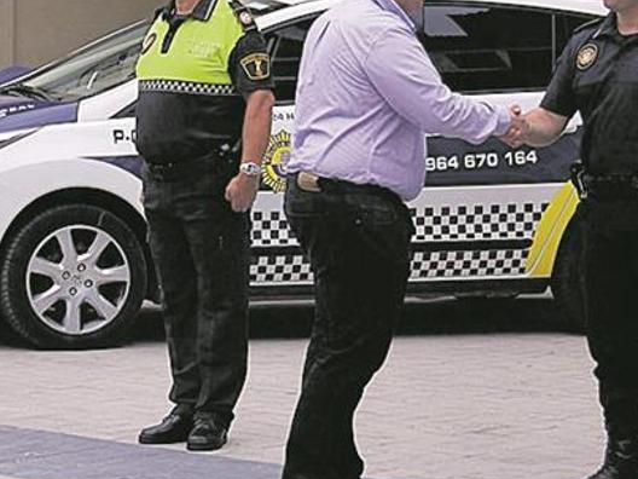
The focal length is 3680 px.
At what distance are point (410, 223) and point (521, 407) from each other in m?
3.87

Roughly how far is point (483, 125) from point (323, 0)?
6667mm

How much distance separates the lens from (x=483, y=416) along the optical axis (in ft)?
48.1

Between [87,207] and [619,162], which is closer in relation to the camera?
[619,162]

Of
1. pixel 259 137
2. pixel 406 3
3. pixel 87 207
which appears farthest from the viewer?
pixel 87 207

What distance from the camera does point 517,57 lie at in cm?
1789

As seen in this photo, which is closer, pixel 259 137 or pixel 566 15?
pixel 259 137

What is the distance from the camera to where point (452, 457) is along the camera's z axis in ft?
43.5

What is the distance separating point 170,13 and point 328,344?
2.70 metres

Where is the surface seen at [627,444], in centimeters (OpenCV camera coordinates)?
(100, 66, 1194)

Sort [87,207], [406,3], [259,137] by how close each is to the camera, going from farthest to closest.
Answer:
[87,207] > [259,137] > [406,3]

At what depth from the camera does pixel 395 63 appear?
10991 millimetres

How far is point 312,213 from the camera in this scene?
11215mm

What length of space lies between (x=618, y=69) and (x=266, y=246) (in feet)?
18.6

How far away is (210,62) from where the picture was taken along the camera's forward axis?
13.4 metres

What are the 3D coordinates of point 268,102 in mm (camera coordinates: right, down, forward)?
(-181, -495, 13311)

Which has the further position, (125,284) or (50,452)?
(125,284)

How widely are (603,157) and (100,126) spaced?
5659mm

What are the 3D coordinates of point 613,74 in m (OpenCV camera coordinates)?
(0.92, -0.52, 11.57)

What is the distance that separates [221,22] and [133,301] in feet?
12.7

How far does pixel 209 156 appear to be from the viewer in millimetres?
13425

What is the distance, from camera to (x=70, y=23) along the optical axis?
113ft

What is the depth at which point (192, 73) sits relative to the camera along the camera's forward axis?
528 inches
